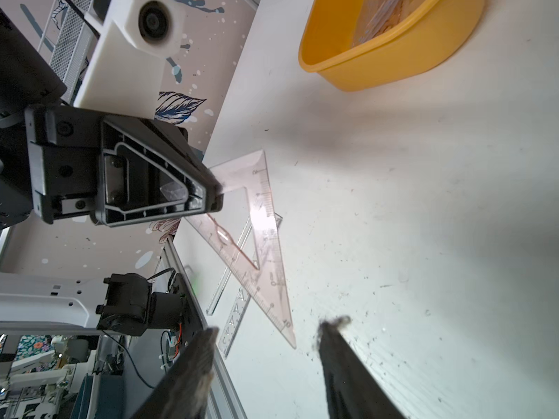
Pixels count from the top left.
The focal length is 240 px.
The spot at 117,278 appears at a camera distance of 15 inches.
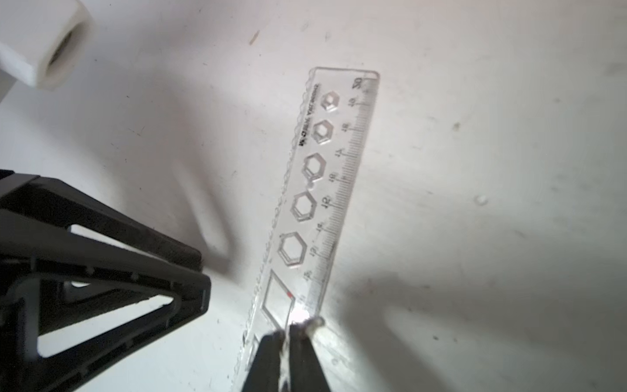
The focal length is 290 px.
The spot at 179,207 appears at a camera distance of 6 inches.
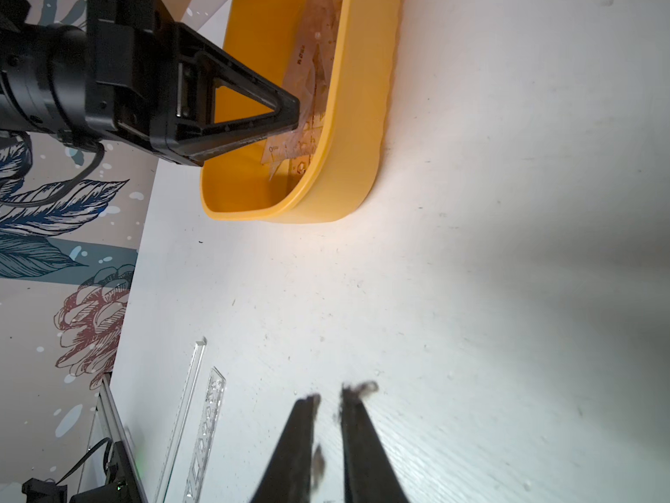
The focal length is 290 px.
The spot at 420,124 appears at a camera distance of 7 inches.
